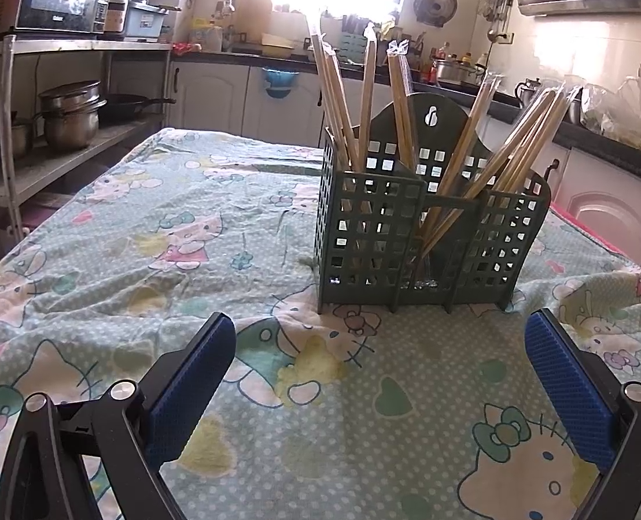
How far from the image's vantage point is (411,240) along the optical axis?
247 mm

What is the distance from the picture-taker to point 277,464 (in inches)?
6.04

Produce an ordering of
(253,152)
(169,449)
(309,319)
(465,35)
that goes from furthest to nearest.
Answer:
(465,35) > (253,152) > (309,319) > (169,449)

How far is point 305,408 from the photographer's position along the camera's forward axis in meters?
0.19

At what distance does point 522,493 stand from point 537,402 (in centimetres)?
7.4

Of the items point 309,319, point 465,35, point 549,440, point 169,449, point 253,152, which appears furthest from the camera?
point 465,35

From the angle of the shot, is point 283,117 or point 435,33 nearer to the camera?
point 283,117

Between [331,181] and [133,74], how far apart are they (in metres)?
1.82

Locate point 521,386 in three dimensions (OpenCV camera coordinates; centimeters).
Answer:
(13.3, 9.1, 20.5)

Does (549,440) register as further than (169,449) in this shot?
Yes

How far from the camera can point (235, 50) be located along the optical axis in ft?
6.08

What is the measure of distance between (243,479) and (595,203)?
2.499ft

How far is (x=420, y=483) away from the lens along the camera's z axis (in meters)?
0.15

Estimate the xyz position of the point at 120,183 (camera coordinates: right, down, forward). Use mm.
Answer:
(-270, -92, 415)

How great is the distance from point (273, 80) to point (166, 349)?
157.9 cm

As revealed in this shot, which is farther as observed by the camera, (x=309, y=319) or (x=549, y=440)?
(x=309, y=319)

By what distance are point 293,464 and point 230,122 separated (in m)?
1.78

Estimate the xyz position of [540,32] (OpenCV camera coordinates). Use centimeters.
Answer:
(109.0, -115.5, 128.1)

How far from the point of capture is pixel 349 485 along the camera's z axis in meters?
0.15

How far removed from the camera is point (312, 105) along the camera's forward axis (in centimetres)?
167.0

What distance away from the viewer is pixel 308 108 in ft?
5.50

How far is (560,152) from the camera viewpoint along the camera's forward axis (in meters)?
0.66

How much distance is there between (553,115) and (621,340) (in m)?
0.23
